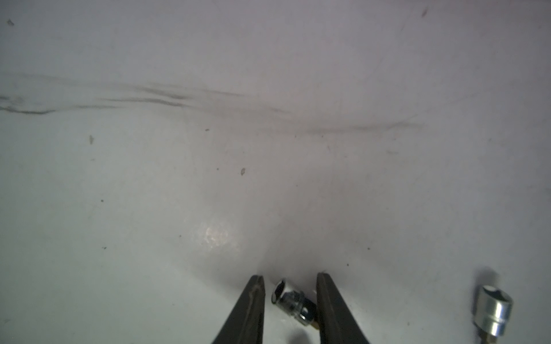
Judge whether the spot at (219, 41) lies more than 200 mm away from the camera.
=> No.
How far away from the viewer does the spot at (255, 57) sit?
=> 8.1 cm.
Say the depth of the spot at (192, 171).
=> 8.9 cm.
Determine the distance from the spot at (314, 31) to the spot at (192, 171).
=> 7.8 cm.
